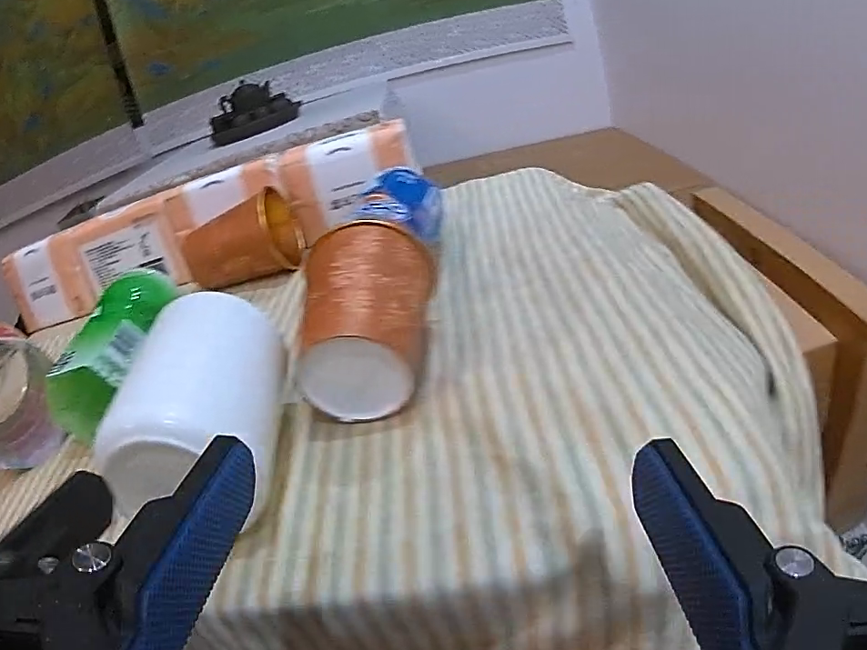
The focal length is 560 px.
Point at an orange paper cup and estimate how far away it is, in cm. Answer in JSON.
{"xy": [370, 278], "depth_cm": 26.3}
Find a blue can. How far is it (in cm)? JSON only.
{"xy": [400, 196], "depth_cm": 36.7}
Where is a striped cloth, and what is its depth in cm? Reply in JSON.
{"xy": [461, 541], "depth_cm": 18.7}
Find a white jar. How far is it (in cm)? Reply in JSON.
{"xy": [208, 373], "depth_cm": 22.8}
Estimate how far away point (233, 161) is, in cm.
112.4
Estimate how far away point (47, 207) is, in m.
1.795
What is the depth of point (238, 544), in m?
0.204
